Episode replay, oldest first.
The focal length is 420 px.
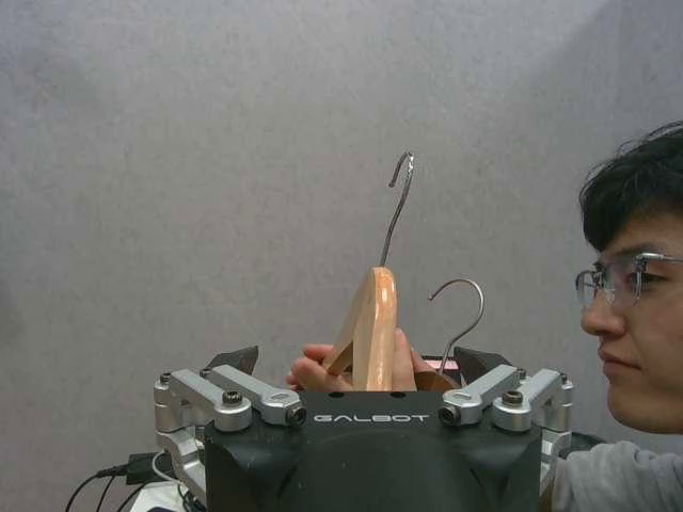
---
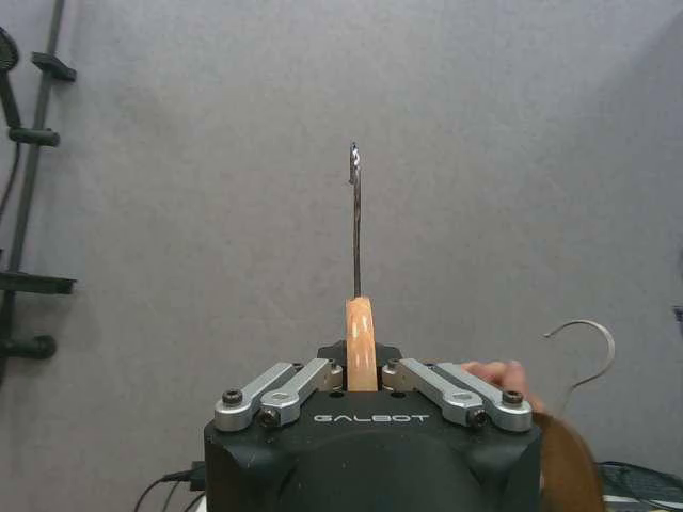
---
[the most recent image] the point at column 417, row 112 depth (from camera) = 1168 millimeters.
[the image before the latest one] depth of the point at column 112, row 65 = 933 millimeters.
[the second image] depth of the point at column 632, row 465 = 1156 millimeters.
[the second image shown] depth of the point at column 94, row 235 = 1081 millimeters.
